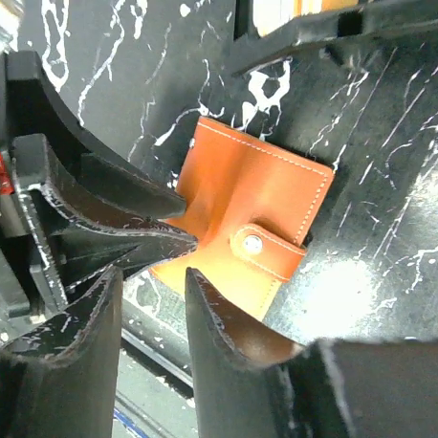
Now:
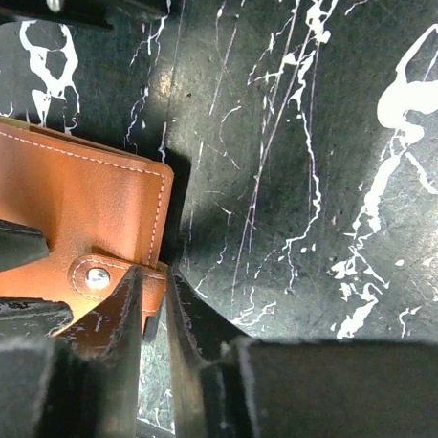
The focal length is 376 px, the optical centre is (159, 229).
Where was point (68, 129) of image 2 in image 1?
[263, 135]
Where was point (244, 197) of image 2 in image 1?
[393, 211]
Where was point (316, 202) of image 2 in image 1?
out of view
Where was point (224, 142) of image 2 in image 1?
[389, 167]
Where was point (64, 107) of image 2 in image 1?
[266, 119]
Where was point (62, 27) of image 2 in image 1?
[284, 64]
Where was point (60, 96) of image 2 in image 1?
[265, 110]
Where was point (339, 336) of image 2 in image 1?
out of view
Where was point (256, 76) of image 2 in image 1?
[430, 125]
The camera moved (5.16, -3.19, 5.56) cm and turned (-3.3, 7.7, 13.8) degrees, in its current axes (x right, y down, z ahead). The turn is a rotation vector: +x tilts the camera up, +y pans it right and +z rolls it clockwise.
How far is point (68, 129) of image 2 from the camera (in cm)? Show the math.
In image 1: (263, 135)
Lens distortion: small
With the camera's turn undone = (263, 135) rotated by (3.3, -7.7, -13.8) degrees = (184, 98)
Parallax in x = 184 - 68 = 116 px
Pixels from centre = 184 - 159 = 25 px
Depth = (focal length × move right - pixels from centre × move ahead) / parallax = (376 × 5.16 - 25 × 5.56) / 116 = (1940.16 - 139) / 116 = 1801.16 / 116 = 15.5 cm
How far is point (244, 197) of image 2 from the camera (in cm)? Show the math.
In image 1: (393, 211)
Lens distortion: small
With the camera's turn undone = (393, 211) rotated by (3.3, -7.7, -13.8) degrees = (317, 145)
Parallax in x = 317 - 244 = 73 px
Pixels from centre = 317 - 159 = 158 px
Depth = (focal length × move right - pixels from centre × move ahead) / parallax = (376 × 5.16 - 158 × 5.56) / 73 = (1940.16 - 878.48) / 73 = 1061.68 / 73 = 14.5 cm
